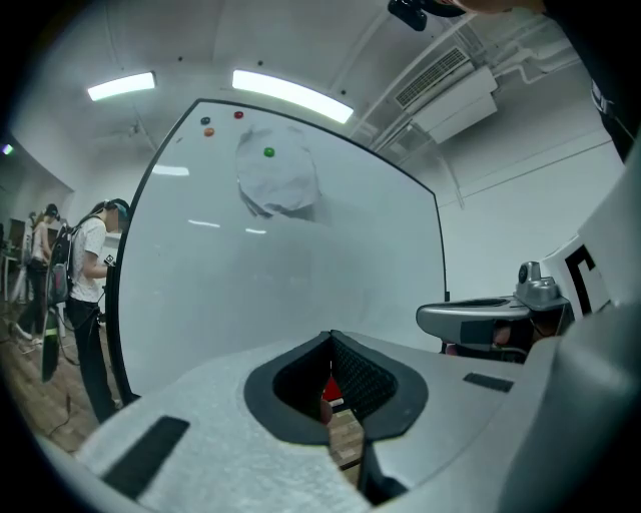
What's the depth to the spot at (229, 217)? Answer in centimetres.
about 30.7 cm

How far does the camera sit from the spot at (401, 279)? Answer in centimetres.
about 50.7 cm

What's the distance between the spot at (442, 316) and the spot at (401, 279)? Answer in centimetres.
about 42.3 cm

